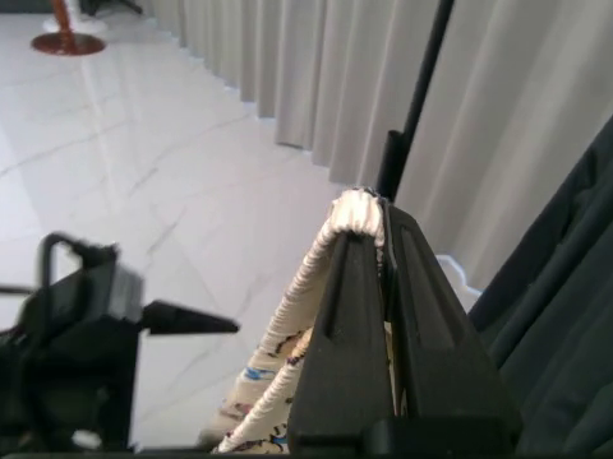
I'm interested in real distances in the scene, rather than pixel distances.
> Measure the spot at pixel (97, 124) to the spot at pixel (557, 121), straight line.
approximately 6.4 ft
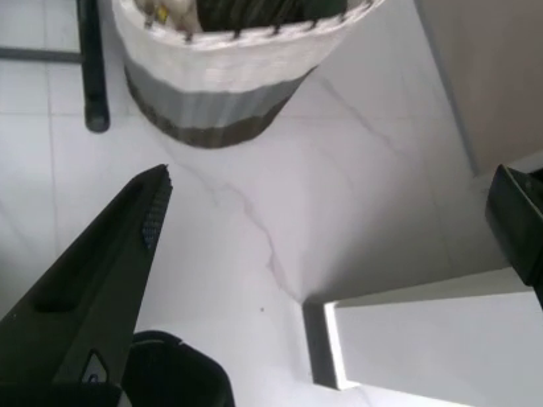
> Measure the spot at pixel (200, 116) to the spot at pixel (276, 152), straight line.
approximately 1.0 ft
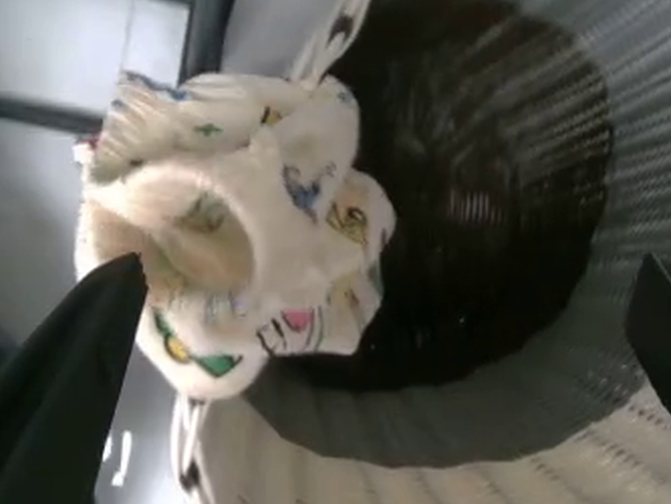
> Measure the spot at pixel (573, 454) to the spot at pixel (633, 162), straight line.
approximately 1.0 ft
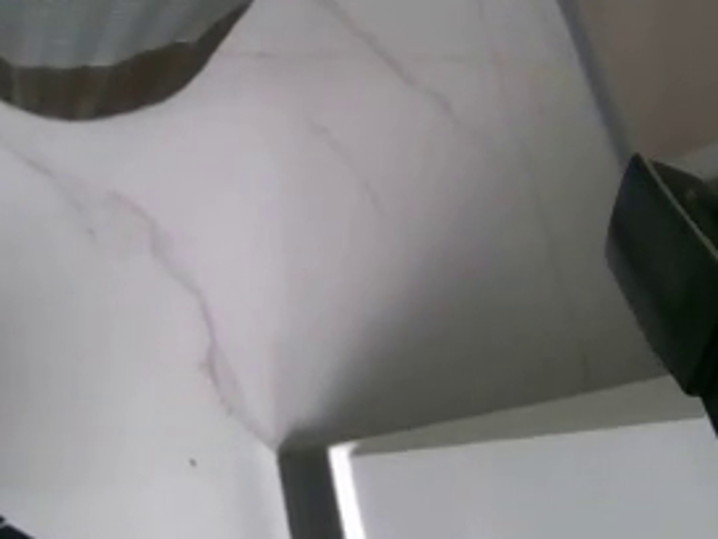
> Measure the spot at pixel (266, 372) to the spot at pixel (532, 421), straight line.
approximately 0.9 ft
